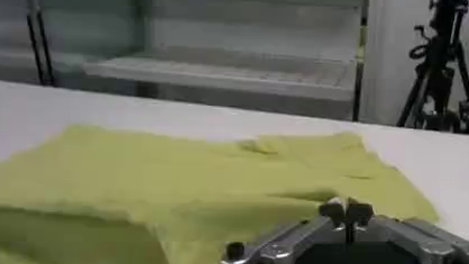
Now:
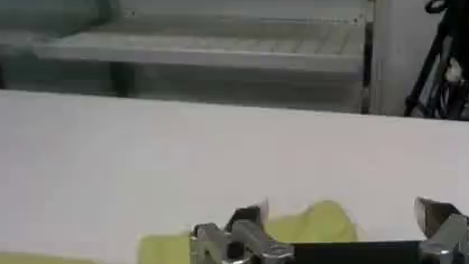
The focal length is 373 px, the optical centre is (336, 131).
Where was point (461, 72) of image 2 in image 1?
[434, 106]
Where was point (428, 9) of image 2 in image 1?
[411, 55]
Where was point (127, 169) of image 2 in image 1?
[191, 141]
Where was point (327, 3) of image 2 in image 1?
[328, 46]
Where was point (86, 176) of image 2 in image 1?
[166, 143]
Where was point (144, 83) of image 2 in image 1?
hidden
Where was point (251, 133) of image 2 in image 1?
[271, 127]
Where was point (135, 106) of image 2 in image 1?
[186, 107]
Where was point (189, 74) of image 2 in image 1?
[205, 98]
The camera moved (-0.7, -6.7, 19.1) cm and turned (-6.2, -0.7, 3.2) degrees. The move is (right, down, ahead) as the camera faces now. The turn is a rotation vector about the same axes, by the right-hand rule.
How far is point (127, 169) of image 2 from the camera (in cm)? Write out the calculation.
Match in image 1: (191, 141)
Lens distortion: small
With the camera's turn undone = (191, 141) rotated by (6.2, 0.7, -3.2) degrees = (196, 109)
Disparity in x = 196 - 127 = 69 px
Pixels from centre = 196 - 336 = -140 px
Depth = (focal length · move right - pixels from centre · move ahead) / disparity = (373 · (-0.7) - (-140) · 19.1) / 69 = (-261.1 - (-2674)) / 69 = 2412.9 / 69 = 35.0 cm
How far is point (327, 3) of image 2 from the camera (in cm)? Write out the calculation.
Match in image 1: (328, 46)
Lens distortion: small
With the camera's turn undone = (328, 46) rotated by (6.2, 0.7, -3.2) degrees = (326, 3)
Disparity in x = 326 - 327 = -1 px, too small to triangulate
Depth by eye ≈ 120.5 cm
